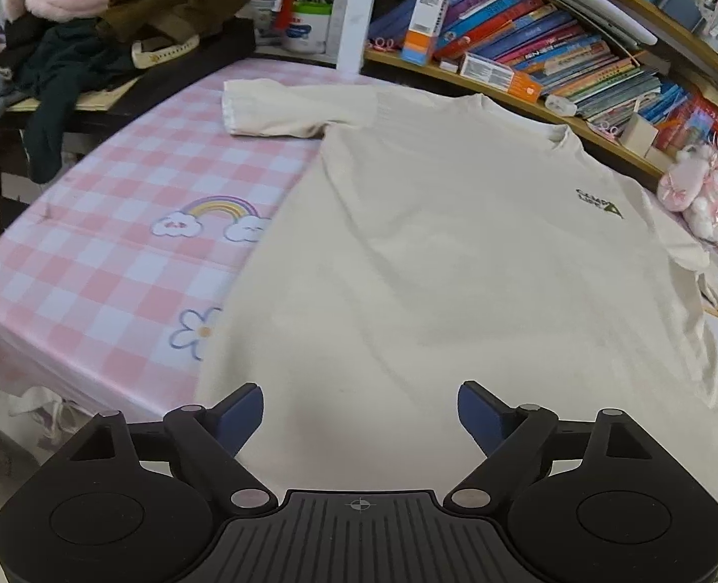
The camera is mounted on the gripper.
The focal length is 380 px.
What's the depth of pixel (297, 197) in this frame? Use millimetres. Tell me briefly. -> It's 292mm away.
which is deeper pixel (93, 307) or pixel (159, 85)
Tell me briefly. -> pixel (159, 85)
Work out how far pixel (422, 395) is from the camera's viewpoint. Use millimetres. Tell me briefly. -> The depth is 201mm.
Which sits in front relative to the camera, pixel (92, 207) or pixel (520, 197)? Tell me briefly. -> Closer: pixel (92, 207)
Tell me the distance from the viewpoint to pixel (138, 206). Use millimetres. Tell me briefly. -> Depth: 266mm.
